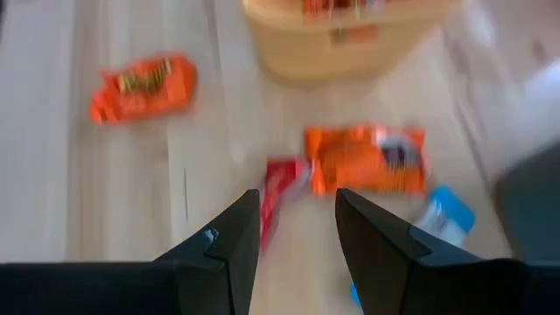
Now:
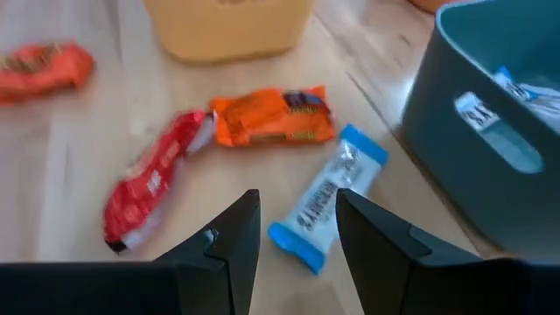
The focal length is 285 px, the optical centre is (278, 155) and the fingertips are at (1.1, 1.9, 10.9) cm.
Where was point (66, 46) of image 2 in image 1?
[174, 63]
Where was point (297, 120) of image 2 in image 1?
[391, 171]
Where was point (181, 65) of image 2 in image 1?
[278, 80]
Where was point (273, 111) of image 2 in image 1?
[368, 159]
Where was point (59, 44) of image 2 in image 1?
[169, 60]
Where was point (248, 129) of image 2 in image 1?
[341, 175]
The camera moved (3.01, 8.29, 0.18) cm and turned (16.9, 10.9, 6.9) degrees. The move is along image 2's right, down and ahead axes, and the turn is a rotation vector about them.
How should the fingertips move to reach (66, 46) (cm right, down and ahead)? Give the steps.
Same point in image 1: (174, 63)
Lens distortion: small
With the camera's turn undone = (174, 63) rotated by (-16.9, -10.9, -6.9) degrees = (107, 163)
Disparity in y = 163 − 46 = 117 px
Pixels from centre = 163 − 155 = 8 px
Depth = (focal length × move down − pixels from centre × move ahead) / disparity = (285 × 8.29 − 8 × 0.18) / 117 = (2362.65 − 1.44) / 117 = 2361.21 / 117 = 20.2 cm
Right of the camera ≈ -15.3 cm
Down from the camera ≈ -7.8 cm
From the fingertips = (right, down, depth) − fingertips = (-15.3, -7.8, 20.2) − (1.1, 1.9, 10.9) = (-16.4, -9.7, 9.3) cm
Would closing now pinch that exact spot? no
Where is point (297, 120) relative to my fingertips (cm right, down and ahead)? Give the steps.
Same point in image 1: (391, 171)
Lens distortion: small
With the camera's turn undone = (391, 171) rotated by (-16.9, -10.9, -6.9) degrees = (342, 245)
Disparity in y = 245 − 120 = 125 px
Pixels from centre = 245 − 155 = 90 px
Depth = (focal length × move down − pixels from centre × move ahead) / disparity = (285 × 8.29 − 90 × 0.18) / 125 = (2362.65 − 16.2) / 125 = 2346.45 / 125 = 18.8 cm
Right of the camera = (x − centre x) × depth / focal length = (297 − 278) × 18.8 / 285 = 1.3 cm
Down from the camera = (y − centre y) × depth / focal length = (120 − 155) × 18.8 / 285 = -2.3 cm
From the fingertips = (right, down, depth) − fingertips = (1.3, -2.3, 18.8) − (1.1, 1.9, 10.9) = (0.2, -4.2, 7.9) cm
Would closing now pinch that exact spot? no
